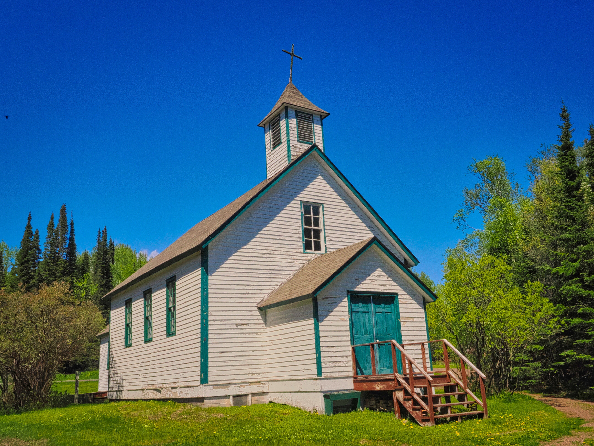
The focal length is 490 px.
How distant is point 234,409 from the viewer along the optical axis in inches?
524

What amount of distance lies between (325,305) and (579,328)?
44.9 ft

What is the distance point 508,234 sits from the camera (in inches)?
1410

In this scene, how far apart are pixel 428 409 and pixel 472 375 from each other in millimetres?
9981

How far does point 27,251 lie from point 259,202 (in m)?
63.3

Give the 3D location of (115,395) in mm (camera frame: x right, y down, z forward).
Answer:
(-7601, 7245, 20703)

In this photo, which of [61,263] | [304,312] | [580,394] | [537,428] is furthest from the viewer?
[61,263]

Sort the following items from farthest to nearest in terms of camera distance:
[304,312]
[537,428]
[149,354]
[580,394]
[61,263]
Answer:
[61,263] > [580,394] > [149,354] > [304,312] > [537,428]

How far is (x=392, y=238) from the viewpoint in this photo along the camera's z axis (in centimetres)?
1903

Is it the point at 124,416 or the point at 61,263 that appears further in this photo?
the point at 61,263

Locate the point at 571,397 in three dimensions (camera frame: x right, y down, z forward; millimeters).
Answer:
(12159, 7695, 21828)

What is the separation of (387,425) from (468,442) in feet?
6.89

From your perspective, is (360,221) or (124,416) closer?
(124,416)

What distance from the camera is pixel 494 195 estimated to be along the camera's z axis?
38.5 meters

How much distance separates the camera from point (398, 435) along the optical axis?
33.8 ft

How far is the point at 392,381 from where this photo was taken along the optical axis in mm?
12477

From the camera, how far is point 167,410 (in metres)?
13.4

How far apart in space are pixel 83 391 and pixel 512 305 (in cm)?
2746

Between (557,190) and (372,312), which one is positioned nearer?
(372,312)

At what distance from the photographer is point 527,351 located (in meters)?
24.2

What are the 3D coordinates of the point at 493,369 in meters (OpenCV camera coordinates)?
(7.95, 5.91, 19.95)

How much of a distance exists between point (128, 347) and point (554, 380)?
20.2 meters

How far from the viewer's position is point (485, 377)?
11727 millimetres
